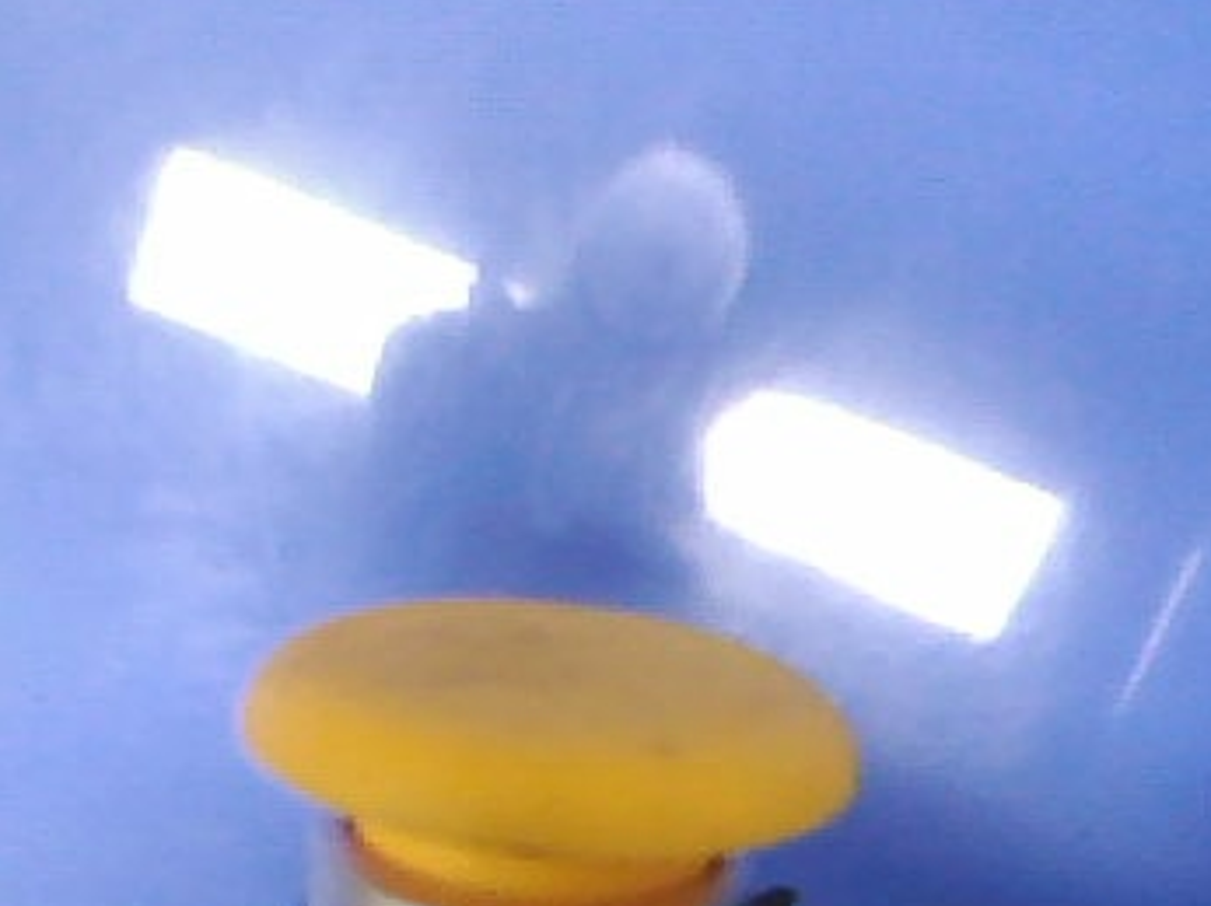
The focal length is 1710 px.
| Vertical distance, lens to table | 16.0 centimetres. |
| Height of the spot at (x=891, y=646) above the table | 0.0 centimetres. |
